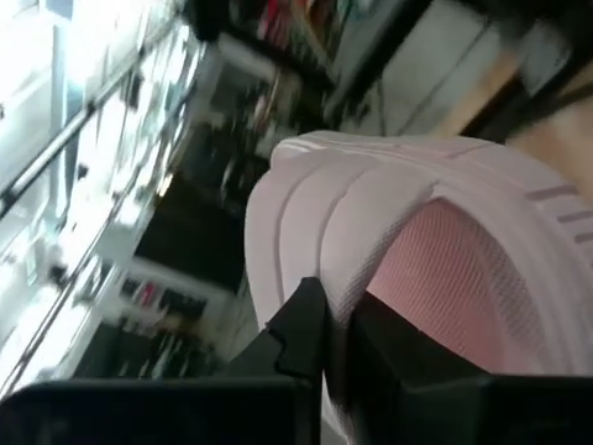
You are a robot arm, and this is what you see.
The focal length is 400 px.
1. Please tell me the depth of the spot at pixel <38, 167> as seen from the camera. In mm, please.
2919 millimetres
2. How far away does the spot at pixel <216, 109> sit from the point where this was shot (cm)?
464.8 centimetres
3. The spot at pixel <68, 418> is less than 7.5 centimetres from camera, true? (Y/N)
Y
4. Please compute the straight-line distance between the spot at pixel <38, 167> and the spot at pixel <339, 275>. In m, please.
3.440 metres
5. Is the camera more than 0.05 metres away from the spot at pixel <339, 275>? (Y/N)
Y
